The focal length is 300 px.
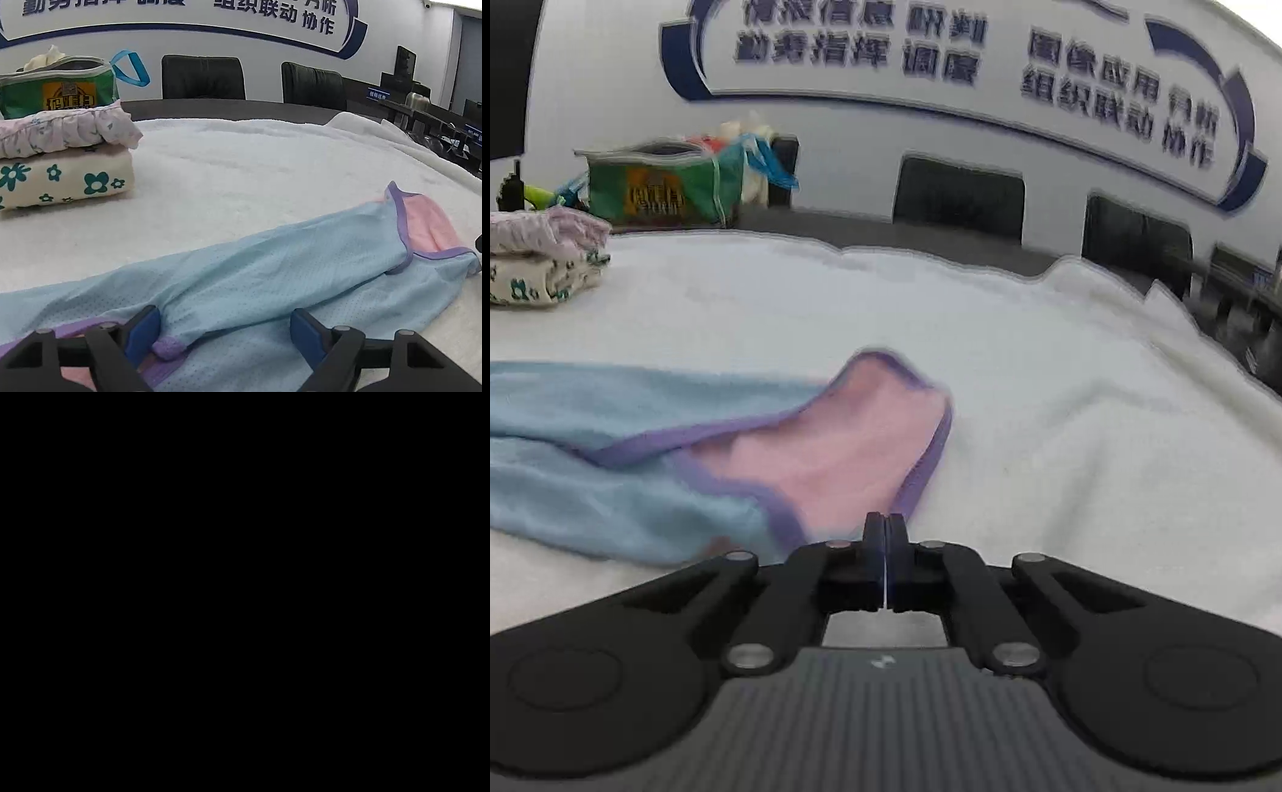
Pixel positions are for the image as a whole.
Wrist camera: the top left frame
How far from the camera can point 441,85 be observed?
332.2cm

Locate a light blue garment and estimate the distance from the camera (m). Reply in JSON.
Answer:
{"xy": [266, 271], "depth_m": 0.172}

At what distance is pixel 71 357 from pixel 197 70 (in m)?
1.69

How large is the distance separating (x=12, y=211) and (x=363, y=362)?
31.9 centimetres

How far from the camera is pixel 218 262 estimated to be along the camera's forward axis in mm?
172

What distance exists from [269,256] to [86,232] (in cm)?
15.2

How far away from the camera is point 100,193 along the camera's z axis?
0.26 meters

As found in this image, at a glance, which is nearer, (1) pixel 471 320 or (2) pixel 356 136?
(1) pixel 471 320

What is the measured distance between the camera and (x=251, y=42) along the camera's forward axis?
253.3 centimetres

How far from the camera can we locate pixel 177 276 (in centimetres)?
16.2

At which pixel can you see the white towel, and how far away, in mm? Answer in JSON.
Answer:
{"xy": [246, 164], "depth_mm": 403}

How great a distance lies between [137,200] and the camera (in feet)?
0.91

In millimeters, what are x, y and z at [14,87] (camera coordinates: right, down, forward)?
(-460, -253, 452)

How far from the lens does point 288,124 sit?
25.59 inches

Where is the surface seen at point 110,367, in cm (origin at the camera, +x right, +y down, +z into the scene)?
(-3.5, 4.5, 6.4)

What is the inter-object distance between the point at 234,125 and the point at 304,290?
0.45 metres

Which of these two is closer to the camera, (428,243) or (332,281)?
(332,281)

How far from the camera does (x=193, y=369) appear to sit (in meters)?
0.12

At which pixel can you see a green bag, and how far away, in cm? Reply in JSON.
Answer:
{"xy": [60, 88], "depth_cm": 50.0}

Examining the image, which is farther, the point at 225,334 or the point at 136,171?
the point at 136,171
